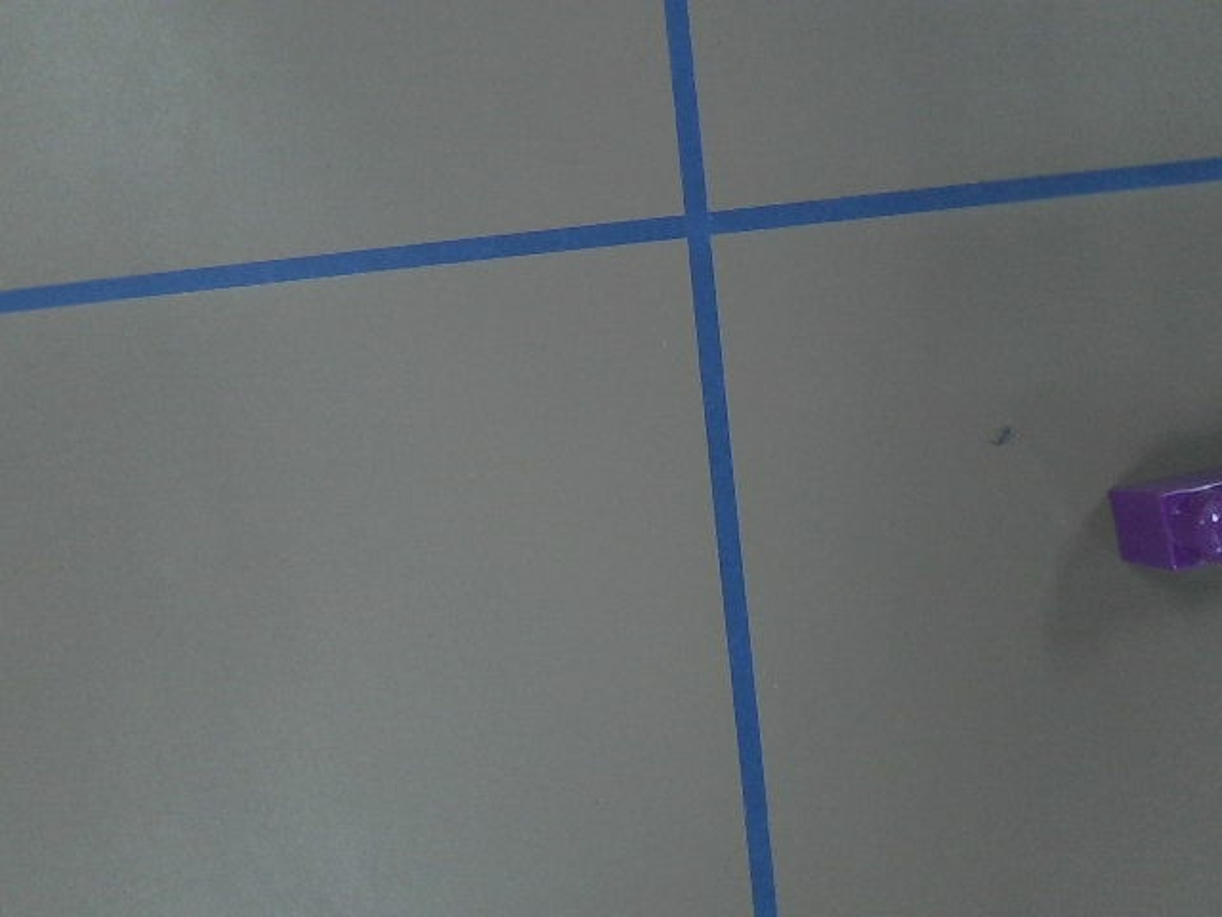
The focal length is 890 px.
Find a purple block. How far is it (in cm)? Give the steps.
Position in the image: (1169, 520)
Endpoints: (1164, 479), (1180, 568)
Apparent span = √((1180 - 1164)² + (568 - 479)²) = 90 px
Physical span ≈ 3.6 cm
Distance = focal length × physical span / apparent span = 890 × 3.6 / 90 = 35.6 cm
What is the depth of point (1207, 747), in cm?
37.9
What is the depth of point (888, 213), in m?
0.38
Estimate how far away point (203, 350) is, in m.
0.39
